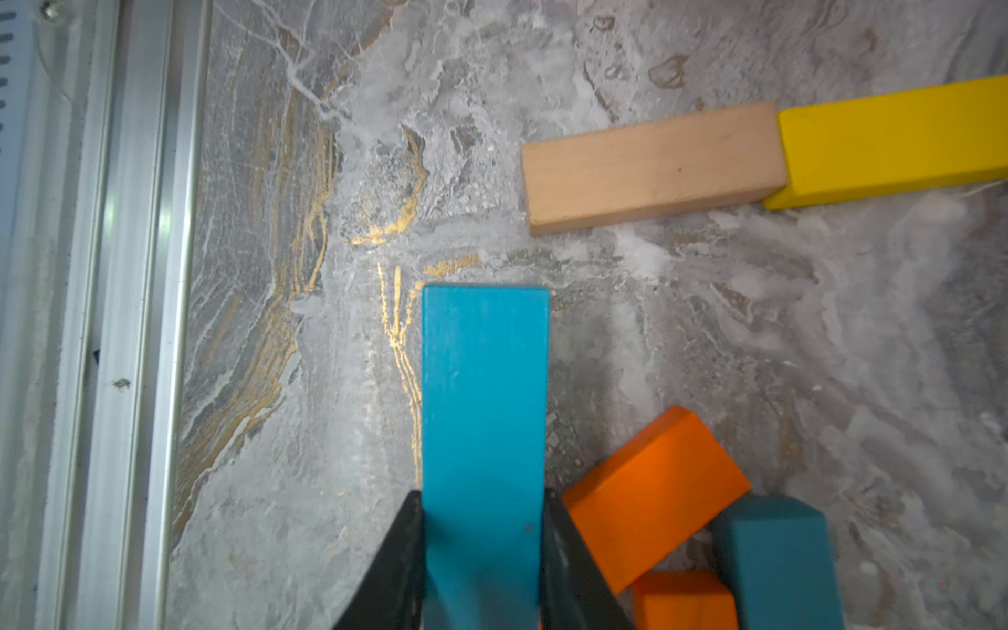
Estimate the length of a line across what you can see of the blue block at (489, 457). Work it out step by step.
Real span ≈ 2.9 cm
Edge pixels: (422, 457), (543, 458)
Apparent span = √((543 − 422)² + (458 − 457)²) = 121 px
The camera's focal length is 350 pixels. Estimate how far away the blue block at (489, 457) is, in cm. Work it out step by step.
Depth = focal length × real span / apparent span = 350 × 2.9 / 121 = 8.4 cm
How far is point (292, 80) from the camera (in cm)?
15.9
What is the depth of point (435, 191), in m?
0.148
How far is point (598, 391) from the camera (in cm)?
13.5
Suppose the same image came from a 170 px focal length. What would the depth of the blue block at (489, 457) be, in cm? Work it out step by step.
Depth = focal length × real span / apparent span = 170 × 2.9 / 121 = 4.1 cm
